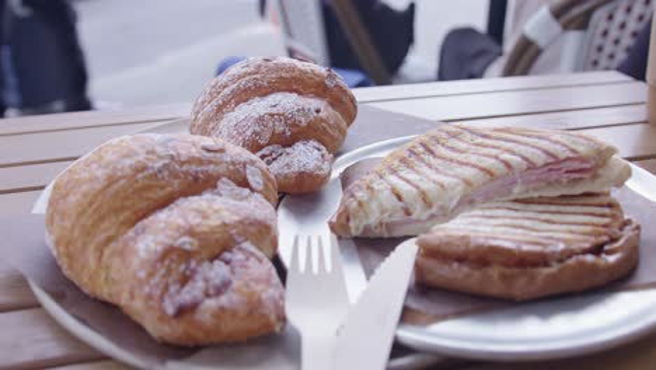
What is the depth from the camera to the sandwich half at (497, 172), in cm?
53.9
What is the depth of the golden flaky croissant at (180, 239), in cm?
46.9
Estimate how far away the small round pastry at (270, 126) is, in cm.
63.1
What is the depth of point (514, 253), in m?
0.473
